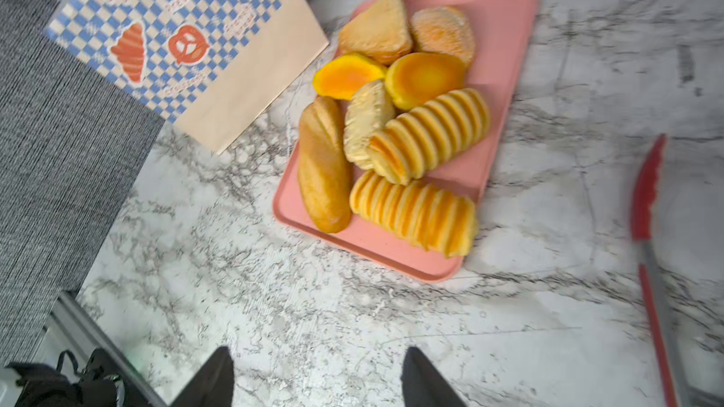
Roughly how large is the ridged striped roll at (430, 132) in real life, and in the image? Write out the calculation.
Actual size ~ 14.7 cm
Edges: (374, 168), (483, 100)
Size in the image = sqrt((483 - 374)**2 + (168 - 100)**2) = 128 px
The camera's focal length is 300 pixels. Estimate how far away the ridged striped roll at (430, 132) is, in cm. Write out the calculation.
Distance = focal length * actual size / size in the image = 300 * 14.7 / 128 = 34.5 cm
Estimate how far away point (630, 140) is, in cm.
29.3
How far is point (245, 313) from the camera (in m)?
0.426
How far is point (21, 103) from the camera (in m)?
0.564
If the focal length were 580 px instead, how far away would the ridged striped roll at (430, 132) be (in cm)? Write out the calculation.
Distance = focal length * actual size / size in the image = 580 * 14.7 / 128 = 66.6 cm
